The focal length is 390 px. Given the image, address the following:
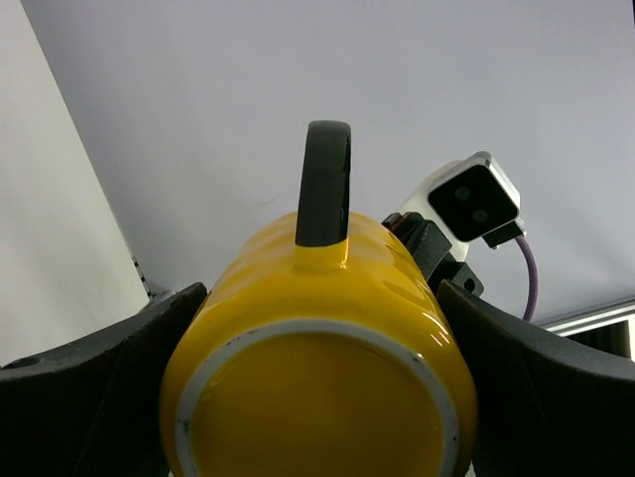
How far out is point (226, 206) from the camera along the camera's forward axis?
28.11 inches

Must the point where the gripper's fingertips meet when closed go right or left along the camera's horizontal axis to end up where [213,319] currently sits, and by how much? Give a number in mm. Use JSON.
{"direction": "left", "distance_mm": 24}

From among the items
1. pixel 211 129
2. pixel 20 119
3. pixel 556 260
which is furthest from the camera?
pixel 556 260

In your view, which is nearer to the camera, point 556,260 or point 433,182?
point 433,182

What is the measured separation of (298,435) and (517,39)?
0.764m

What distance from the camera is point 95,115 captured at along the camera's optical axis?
0.662 metres

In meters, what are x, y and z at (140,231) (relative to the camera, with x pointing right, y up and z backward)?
(-0.339, 0.017, -0.718)

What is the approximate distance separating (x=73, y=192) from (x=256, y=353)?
22.77 inches

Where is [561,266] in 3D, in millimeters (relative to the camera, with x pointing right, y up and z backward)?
(476, -53, -769)

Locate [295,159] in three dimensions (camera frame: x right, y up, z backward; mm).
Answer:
(-50, 144, -695)

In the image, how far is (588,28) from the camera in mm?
658

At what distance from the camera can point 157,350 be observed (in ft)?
0.337

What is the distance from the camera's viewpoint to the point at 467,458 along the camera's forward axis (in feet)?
0.307

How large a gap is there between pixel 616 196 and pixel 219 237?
0.760 meters

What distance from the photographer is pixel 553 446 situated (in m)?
0.072

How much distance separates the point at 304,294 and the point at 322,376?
0.020 meters

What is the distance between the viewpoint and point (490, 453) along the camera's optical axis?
0.098 m

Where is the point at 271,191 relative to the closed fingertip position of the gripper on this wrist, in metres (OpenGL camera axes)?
(-0.093, 0.107, -0.560)

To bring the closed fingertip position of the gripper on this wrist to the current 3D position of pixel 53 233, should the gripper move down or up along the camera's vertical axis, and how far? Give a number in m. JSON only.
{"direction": "up", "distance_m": 0.028}

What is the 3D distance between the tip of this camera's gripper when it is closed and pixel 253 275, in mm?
54

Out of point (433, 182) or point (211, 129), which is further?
point (211, 129)

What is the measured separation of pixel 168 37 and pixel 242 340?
697mm

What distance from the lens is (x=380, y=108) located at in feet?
2.224

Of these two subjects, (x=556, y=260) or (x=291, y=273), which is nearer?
(x=291, y=273)

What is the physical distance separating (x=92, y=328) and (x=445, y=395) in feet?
1.782

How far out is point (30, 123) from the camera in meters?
0.500

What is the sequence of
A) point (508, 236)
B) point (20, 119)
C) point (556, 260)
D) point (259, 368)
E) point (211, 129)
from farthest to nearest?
point (556, 260) → point (211, 129) → point (20, 119) → point (508, 236) → point (259, 368)
